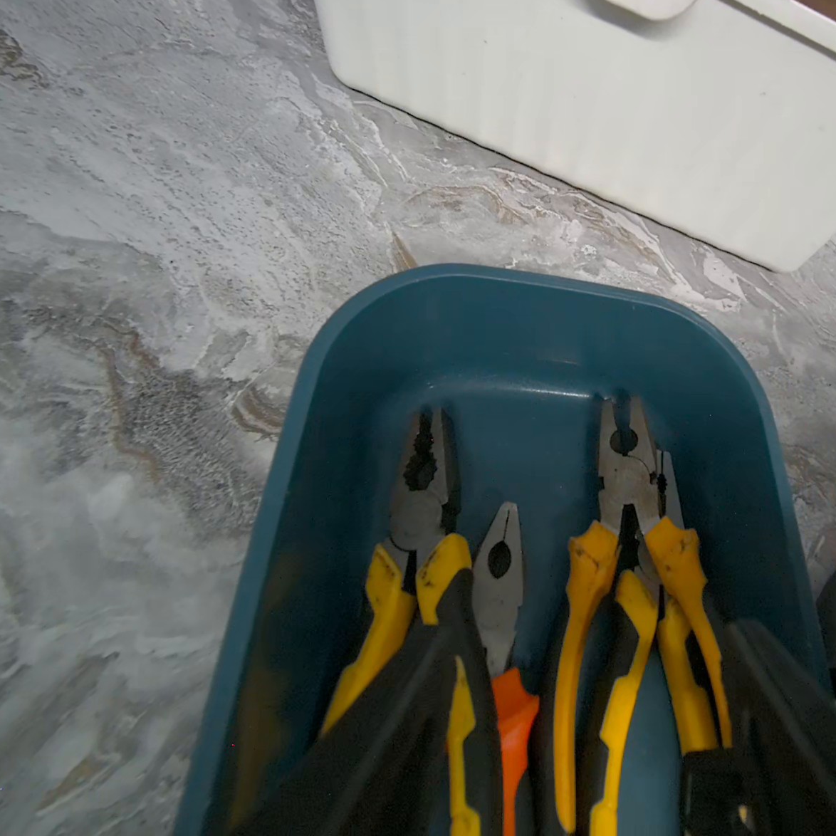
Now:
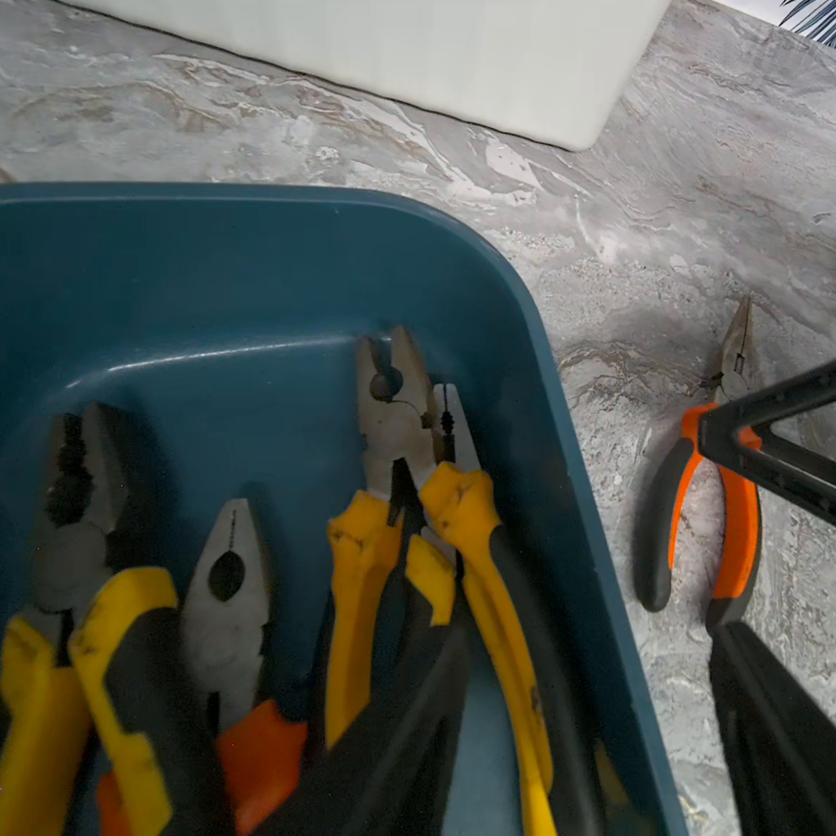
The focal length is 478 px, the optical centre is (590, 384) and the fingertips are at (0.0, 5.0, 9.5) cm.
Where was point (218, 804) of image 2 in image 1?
[494, 730]
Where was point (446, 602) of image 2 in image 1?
[649, 635]
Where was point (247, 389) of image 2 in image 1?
[521, 419]
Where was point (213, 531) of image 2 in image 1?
[494, 522]
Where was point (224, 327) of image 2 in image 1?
[512, 370]
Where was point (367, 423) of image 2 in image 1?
[605, 468]
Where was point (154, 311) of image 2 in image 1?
[474, 350]
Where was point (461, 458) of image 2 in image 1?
[671, 517]
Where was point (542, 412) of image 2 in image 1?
[765, 498]
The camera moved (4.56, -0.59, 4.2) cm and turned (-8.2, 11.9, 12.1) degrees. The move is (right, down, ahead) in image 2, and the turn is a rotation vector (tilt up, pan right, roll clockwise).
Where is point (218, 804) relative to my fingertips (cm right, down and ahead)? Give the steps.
In image 1: (494, 730)
Lens distortion: small
Corrected for the turn = (494, 730) rotated by (8.2, -11.9, -12.1) degrees = (466, 670)
Disparity in x = 466 - 218 = 248 px
Pixels from centre = 466 - 590 = -124 px
Depth = (focal length * move right - pixels from centre * move ahead) / disparity = (478 * 4.56 - (-124) * 4.2) / 248 = (2179.68 - (-520.8)) / 248 = 2700.48 / 248 = 10.9 cm
Right of the camera ~ -8.5 cm
Down from the camera ~ 9.0 cm
From the fingertips = (right, down, depth) - fingertips = (-8.5, 9.0, 10.9) - (0.0, 5.0, 9.5) = (-8.5, 4.0, 1.4) cm
Between the fingers? no
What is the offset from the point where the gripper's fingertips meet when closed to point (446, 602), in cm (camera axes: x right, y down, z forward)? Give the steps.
In image 1: (649, 635)
Lens distortion: small
Corrected for the turn = (649, 635) rotated by (8.2, -11.9, -12.1) degrees = (590, 545)
Disparity in x = 590 - 446 = 144 px
Pixels from centre = 590 - 590 = 0 px
Depth = (focal length * move right - pixels from centre * move ahead) / disparity = (478 * 4.56 - 0 * 4.2) / 144 = (2179.68 - 0) / 144 = 2179.68 / 144 = 15.1 cm
Right of the camera ~ -4.5 cm
Down from the camera ~ 6.4 cm
From the fingertips = (right, down, depth) - fingertips = (-4.5, 6.4, 15.1) - (0.0, 5.0, 9.5) = (-4.5, 1.4, 5.6) cm
Between the fingers? no
